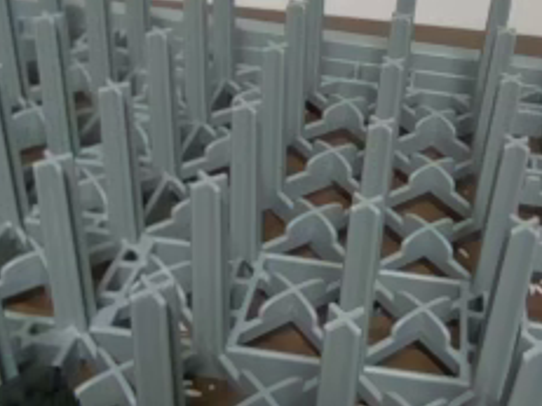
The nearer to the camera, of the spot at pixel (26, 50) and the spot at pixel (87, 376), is the spot at pixel (87, 376).
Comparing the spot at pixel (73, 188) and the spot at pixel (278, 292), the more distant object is the spot at pixel (278, 292).
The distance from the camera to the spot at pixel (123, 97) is 31.6cm.
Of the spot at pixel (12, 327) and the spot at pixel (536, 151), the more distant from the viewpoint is the spot at pixel (536, 151).
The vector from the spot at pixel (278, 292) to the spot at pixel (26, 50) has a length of 27.0cm.
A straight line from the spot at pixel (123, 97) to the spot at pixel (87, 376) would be 10.9cm long.
